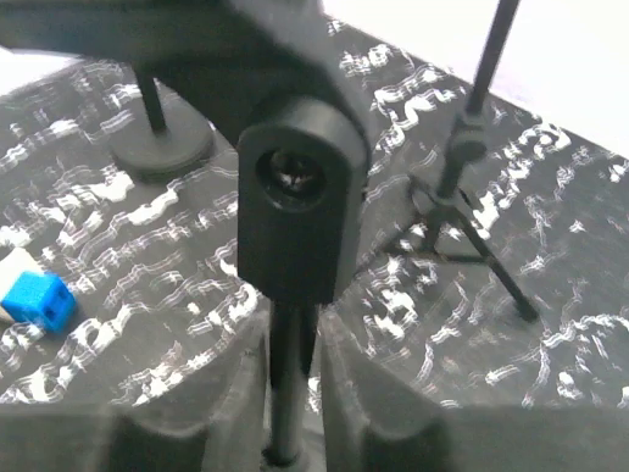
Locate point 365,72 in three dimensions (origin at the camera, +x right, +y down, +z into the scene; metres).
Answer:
(0.064, -0.207, 0.622)

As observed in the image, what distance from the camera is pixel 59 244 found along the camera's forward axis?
435 mm

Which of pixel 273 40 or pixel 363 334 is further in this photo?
pixel 363 334

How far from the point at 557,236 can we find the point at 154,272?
0.372m

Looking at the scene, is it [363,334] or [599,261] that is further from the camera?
[599,261]

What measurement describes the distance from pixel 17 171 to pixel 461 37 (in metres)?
0.531

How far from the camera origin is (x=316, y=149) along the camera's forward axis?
7.4 cm

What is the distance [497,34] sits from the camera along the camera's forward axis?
270mm

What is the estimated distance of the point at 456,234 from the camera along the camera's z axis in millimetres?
452

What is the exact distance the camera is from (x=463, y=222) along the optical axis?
1.197 ft

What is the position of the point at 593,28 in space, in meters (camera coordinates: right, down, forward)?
(0.278, -0.207, 0.494)

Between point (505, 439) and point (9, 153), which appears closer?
point (505, 439)

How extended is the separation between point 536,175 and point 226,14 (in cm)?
50.7

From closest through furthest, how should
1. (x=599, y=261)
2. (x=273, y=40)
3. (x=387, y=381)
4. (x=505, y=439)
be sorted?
1. (x=505, y=439)
2. (x=273, y=40)
3. (x=387, y=381)
4. (x=599, y=261)

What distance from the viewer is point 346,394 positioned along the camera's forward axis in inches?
3.60

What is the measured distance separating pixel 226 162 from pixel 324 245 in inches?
17.44

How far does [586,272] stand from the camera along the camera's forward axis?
42.7 centimetres

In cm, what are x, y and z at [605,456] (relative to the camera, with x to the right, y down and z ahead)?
(2.0, 1.5, 3.2)

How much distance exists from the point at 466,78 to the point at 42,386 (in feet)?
1.878

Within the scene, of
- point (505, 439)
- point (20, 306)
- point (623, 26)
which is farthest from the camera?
point (623, 26)

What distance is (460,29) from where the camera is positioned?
23.35 inches

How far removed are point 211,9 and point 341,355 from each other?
0.074m

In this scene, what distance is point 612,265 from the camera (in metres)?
0.432
